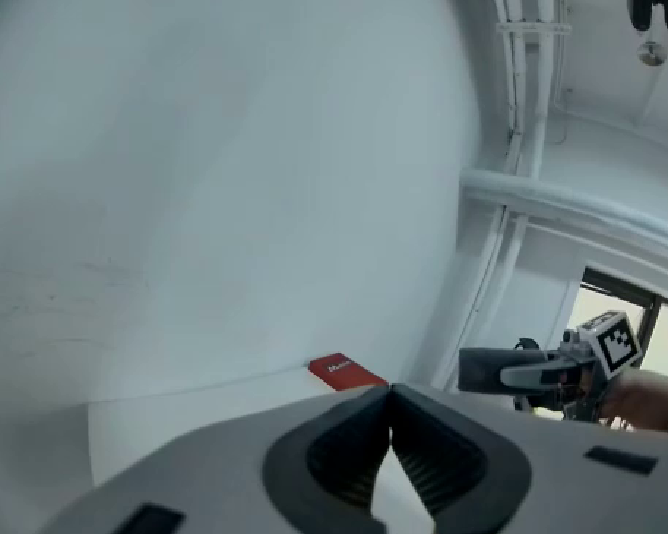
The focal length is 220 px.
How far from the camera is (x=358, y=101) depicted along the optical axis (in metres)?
0.599

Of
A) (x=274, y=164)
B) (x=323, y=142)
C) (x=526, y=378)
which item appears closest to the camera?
(x=526, y=378)

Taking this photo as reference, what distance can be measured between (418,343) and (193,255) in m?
1.767

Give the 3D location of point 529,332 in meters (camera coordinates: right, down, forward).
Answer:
(1.528, 0.527, 1.257)

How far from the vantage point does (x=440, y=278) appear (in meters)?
1.673

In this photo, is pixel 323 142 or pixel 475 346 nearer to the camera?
pixel 323 142

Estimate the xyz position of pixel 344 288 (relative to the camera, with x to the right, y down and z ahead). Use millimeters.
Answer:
(37, 82, 826)

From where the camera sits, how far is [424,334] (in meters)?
1.795

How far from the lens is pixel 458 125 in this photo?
1110 mm

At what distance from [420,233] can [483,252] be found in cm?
75.5

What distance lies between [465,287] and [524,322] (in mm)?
584

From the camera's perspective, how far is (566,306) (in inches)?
43.14

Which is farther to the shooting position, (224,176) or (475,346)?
(475,346)

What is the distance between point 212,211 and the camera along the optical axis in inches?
17.76

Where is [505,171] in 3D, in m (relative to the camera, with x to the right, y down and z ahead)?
(1.309, -0.795, 1.334)

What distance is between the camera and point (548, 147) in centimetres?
113.2

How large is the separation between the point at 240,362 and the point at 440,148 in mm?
1327

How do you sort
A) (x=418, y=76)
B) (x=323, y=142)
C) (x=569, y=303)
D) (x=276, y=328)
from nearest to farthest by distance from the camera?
(x=323, y=142) → (x=276, y=328) → (x=418, y=76) → (x=569, y=303)

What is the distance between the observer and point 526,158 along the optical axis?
1.253m

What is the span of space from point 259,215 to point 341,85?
1.421ft

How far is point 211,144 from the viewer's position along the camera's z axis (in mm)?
403

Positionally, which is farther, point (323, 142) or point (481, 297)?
point (481, 297)

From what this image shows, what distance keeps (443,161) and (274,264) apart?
3.652 ft
